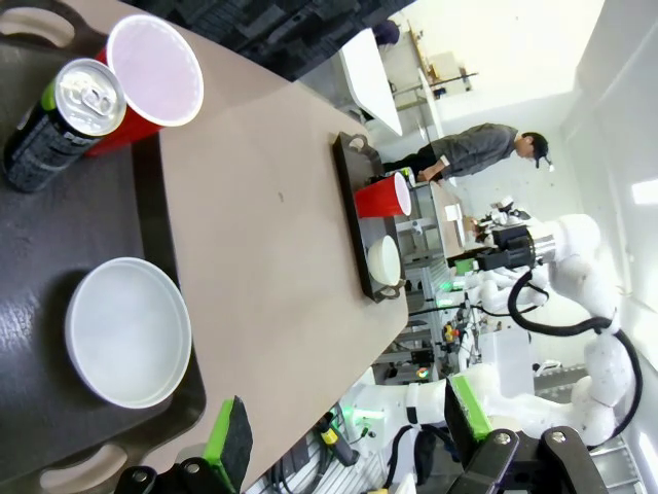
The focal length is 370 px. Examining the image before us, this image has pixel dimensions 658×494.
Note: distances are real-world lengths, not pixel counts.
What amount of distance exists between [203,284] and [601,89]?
4.140m

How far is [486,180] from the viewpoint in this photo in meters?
3.914

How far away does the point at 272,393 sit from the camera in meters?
0.487

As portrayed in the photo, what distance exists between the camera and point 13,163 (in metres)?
0.202

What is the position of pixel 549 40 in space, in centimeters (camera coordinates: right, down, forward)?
(235.3, -220.7, 287.7)

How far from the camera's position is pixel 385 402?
977 mm

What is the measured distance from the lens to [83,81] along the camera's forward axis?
0.611ft

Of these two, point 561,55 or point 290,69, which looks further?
point 561,55

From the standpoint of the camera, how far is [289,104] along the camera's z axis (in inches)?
26.61

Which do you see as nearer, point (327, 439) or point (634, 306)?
point (327, 439)

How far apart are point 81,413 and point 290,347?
34.3 centimetres

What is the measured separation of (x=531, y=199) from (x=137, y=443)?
4.415 meters

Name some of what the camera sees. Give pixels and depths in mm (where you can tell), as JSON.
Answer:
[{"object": "dark can", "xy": [61, 122], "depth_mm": 177}, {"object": "white bowl", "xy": [129, 331], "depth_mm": 295}, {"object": "red cup", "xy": [145, 81]}]

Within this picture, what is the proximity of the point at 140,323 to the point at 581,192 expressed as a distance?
14.727ft

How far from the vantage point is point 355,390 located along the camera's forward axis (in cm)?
102.3

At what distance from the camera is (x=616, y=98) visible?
2565mm

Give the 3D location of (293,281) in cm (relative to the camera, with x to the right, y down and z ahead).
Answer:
(-4.4, 4.2, 58.8)
